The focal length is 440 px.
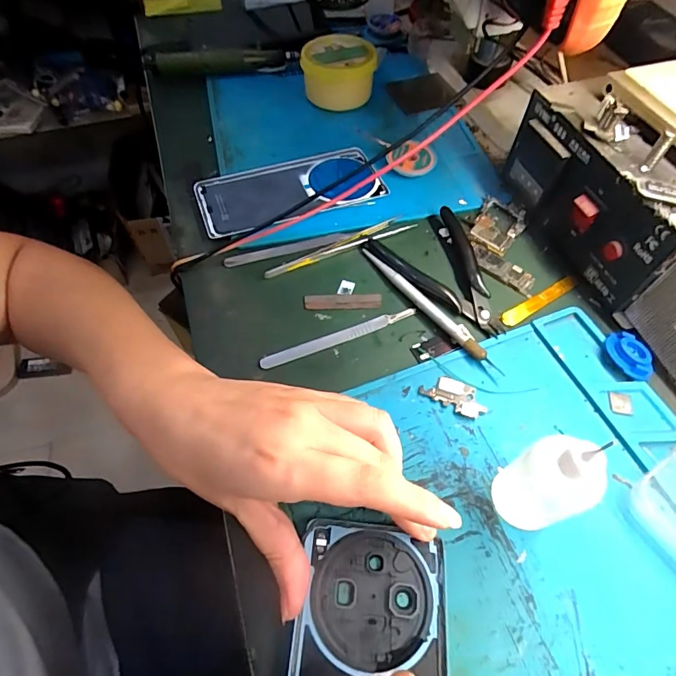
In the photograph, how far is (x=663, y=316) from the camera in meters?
0.292

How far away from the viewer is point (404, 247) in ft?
1.197

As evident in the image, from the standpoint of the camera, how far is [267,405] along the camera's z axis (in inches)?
8.82

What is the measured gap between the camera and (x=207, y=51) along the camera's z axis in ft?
1.576

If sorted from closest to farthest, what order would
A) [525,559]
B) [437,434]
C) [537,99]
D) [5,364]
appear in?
[525,559] → [437,434] → [537,99] → [5,364]

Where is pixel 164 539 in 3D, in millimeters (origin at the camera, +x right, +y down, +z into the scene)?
(-183, 212, 460)

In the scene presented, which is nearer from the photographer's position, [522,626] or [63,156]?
[522,626]

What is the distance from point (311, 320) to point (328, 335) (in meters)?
0.019

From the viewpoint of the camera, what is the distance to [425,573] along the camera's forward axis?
22.8 cm

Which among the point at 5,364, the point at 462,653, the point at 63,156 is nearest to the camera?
the point at 462,653

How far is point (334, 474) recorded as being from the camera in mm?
200

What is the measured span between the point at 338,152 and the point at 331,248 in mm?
117

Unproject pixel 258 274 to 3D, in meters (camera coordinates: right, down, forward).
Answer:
(-0.062, -0.050, 0.344)

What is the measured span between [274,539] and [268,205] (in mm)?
265

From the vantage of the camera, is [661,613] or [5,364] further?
[5,364]

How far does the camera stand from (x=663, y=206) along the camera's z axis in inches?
10.20

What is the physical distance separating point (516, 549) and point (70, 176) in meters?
1.677

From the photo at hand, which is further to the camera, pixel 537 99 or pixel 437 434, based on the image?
pixel 537 99

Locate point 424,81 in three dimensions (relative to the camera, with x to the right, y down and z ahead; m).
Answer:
(0.101, -0.301, 0.511)

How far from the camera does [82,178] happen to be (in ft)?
4.700

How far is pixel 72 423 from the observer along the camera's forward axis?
3.856 ft

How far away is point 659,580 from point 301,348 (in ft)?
0.789

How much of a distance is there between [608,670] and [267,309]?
0.927 feet
